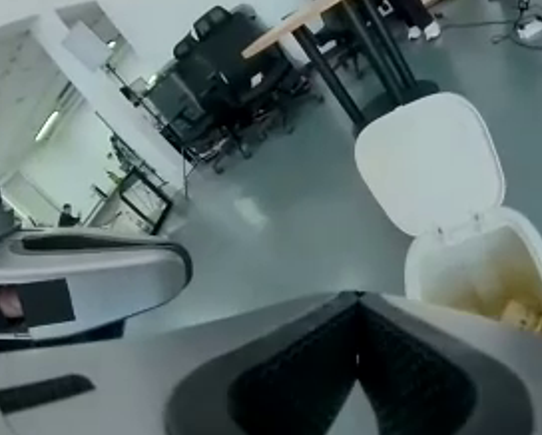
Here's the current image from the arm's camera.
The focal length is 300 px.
[request] Straight-line distance, the surface at (270, 210) to the surface at (355, 108)?
A: 1.9 feet
B: 4.1 feet
[reply] A
[request] Would you say the surface at (228, 164) is behind the surface at (355, 108), depth-wise, from the camera's view?
A: Yes
B: No
[reply] A
[request] Compute the depth of the surface at (531, 62) in camera coordinates.
A: 18.7 feet
B: 2.3 feet
C: 4.6 feet
D: 9.3 feet
[reply] B
[request] What's the depth of the surface at (200, 162) in this frame?
A: 11.0 feet
B: 7.7 feet
[reply] B
[request] From where this photo was taken, how far away is the surface at (104, 108)?
A: 6.7 feet
B: 24.1 feet
C: 12.7 feet
[reply] A
[request] Camera-wise, the surface at (270, 210) or the surface at (154, 106), which is closer?
A: the surface at (270, 210)
B: the surface at (154, 106)
[reply] A
